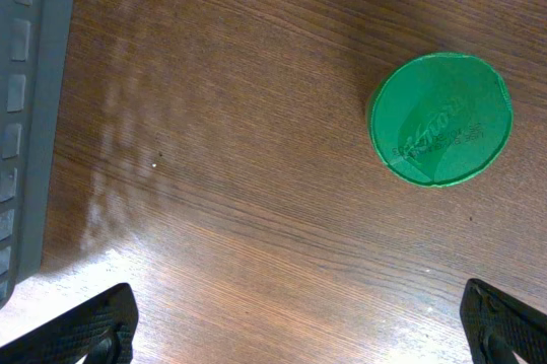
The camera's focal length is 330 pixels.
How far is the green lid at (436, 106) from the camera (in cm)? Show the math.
Physical span: about 6.4 cm
Edge pixels: (420, 57), (461, 181)
Span in the image = sqrt((461 - 420)^2 + (181 - 57)^2) = 131 px
Distance from the camera = focal length * physical span / span in the image = 330 * 6.4 / 131 = 16.1 cm
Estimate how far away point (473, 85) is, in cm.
15.1
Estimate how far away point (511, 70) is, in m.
0.221
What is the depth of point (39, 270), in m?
0.336
